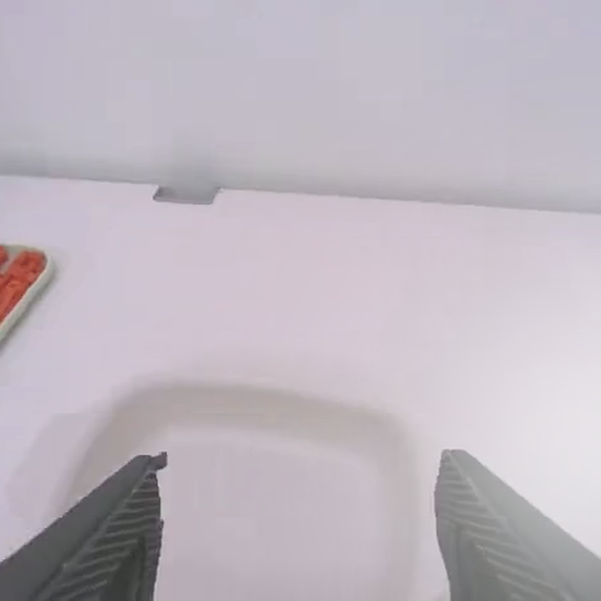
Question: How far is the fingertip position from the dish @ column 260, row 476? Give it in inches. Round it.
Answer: Close to 9 inches.

